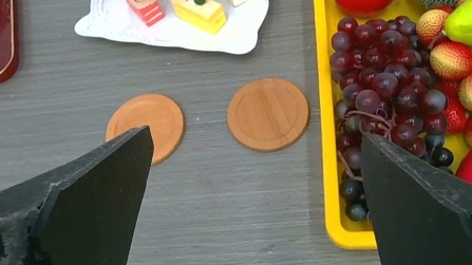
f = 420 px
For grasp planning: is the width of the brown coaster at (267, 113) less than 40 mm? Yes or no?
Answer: no
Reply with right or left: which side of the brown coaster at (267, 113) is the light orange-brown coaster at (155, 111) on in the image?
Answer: left
